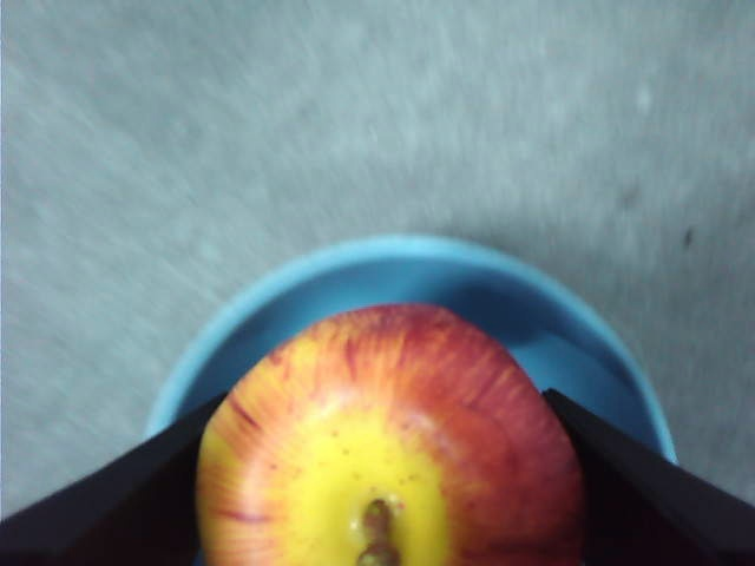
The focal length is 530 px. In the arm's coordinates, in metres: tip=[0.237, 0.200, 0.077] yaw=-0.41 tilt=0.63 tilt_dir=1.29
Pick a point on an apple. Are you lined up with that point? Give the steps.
Apple: at (389, 439)
Going straight down, the gripper lands at: (391, 409)
Error right in the image ≈ 0.003 m
Error up in the image ≈ -0.005 m
Image right, in the arm's axes = (cos(yaw), sin(yaw)) = (cos(-0.41), sin(-0.41)) = (0.917, -0.399)
Image up, in the arm's axes = (-sin(yaw), cos(yaw)) = (0.399, 0.917)
Move = error right · image right + error up · image up = 0.003 · (0.917, -0.399) + (-0.005) · (0.399, 0.917) = (0.001, -0.006) m
Target = tip + move = (0.237, 0.200) + (0.001, -0.006) = (0.238, 0.194) m
Distance to move = √(0.001² + (-0.006)²) = 0.006 m
Lined up (within 0.02 m)? 0.006 < 0.02, so yes
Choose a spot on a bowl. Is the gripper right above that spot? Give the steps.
Bowl: at (570, 353)
Going straight down, the gripper lands at: (391, 409)
Error right in the image ≈ 0.047 m
Error up in the image ≈ 0.016 m
Image right, in the arm's axes = (cos(yaw), sin(yaw)) = (cos(-0.41), sin(-0.41)) = (0.917, -0.399)
Image up, in the arm's axes = (-sin(yaw), cos(yaw)) = (0.399, 0.917)
Move = error right · image right + error up · image up = 0.047 · (0.917, -0.399) + 0.016 · (0.399, 0.917) = (0.049, -0.004) m
Target = tip + move = (0.237, 0.200) + (0.049, -0.004) = (0.286, 0.196) m
Distance to move = √(0.049² + (-0.004)²) = 0.049 m
Lined up (within 0.02 m)? 0.049 ≥ 0.02, so no
